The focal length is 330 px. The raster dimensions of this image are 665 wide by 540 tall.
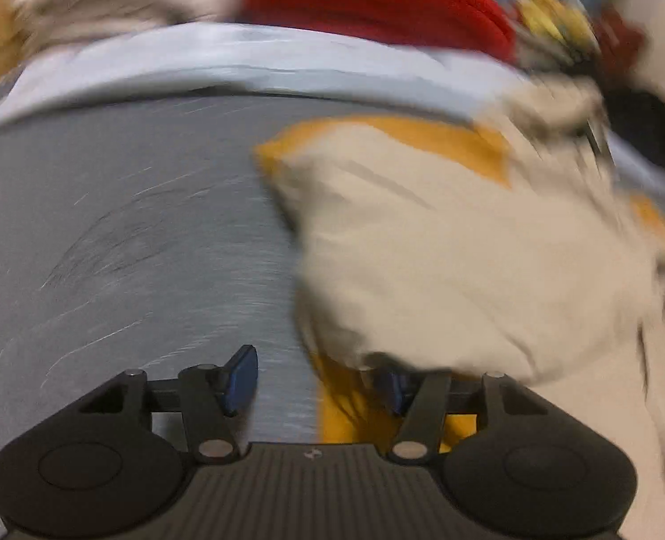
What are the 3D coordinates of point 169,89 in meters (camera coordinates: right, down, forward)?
(-0.210, -0.236, 0.343)

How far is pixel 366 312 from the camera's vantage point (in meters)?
0.130

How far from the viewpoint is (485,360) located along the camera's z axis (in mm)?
129

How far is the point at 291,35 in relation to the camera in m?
0.419

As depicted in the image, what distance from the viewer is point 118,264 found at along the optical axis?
0.205 meters

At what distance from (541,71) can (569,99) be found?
53.6 centimetres

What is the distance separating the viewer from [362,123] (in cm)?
21.6

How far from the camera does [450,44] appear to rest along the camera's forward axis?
1.617 ft

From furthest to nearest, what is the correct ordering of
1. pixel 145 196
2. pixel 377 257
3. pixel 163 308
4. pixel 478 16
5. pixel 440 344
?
pixel 478 16
pixel 145 196
pixel 163 308
pixel 377 257
pixel 440 344

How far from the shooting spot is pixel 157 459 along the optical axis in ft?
0.164

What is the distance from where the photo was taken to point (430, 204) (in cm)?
18.2

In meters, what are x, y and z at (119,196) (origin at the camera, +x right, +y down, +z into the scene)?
(-0.187, -0.065, 0.242)

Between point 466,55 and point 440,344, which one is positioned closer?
point 440,344

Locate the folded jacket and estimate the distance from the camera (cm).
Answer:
(435,251), 16.2 cm

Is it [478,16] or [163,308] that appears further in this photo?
[478,16]

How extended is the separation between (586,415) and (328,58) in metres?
0.495

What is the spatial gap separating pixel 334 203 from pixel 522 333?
0.407ft

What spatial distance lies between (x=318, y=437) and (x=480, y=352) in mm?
96
